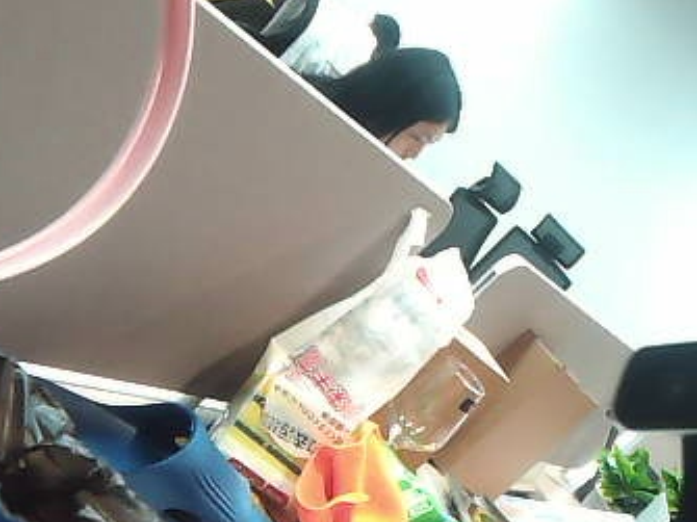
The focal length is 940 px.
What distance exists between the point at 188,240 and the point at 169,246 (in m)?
0.016

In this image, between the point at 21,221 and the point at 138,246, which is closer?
the point at 21,221

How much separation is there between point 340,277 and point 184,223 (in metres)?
0.232

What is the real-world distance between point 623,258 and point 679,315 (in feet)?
1.363

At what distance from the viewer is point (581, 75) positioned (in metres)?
5.177

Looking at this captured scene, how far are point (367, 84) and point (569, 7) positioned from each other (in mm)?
3687

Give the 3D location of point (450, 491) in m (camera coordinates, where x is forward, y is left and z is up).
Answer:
(1.288, -0.140, -0.321)

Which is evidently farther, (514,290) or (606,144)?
(606,144)

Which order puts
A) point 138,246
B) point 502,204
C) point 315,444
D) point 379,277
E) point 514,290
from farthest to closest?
point 502,204
point 514,290
point 379,277
point 315,444
point 138,246

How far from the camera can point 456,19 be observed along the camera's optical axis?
18.143ft

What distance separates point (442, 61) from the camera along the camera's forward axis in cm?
201.3

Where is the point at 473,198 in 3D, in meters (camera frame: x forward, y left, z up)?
(3.559, -0.471, 0.237)

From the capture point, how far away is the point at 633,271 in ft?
15.666

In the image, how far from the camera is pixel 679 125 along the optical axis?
16.113 ft

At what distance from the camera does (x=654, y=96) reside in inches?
196.99

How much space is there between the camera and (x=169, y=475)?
735 millimetres

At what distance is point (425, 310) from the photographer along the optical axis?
3.159ft

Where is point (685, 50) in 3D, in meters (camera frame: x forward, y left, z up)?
(5.028, -1.812, 1.134)

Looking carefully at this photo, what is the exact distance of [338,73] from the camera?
2119mm

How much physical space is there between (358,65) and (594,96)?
133.45 inches

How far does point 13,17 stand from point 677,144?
475.0 centimetres

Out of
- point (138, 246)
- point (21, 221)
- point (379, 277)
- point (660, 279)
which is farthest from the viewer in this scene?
point (660, 279)

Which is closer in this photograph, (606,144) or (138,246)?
(138,246)
